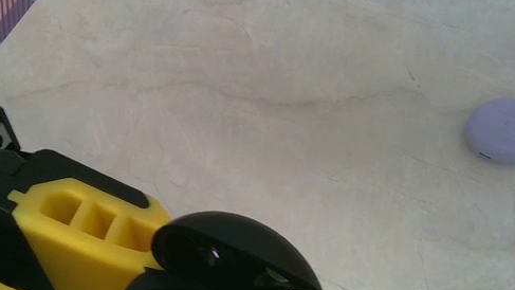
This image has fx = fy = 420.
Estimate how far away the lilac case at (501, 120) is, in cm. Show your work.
Actual size ≈ 5.1 cm
Edges: (501, 97), (501, 163)
Size in the image = 163 - 97 = 66 px
Depth = focal length × actual size / size in the image = 420 × 5.1 / 66 = 32.5 cm
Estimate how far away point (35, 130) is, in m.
0.515
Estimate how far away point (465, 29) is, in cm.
36.0
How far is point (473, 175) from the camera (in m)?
0.317
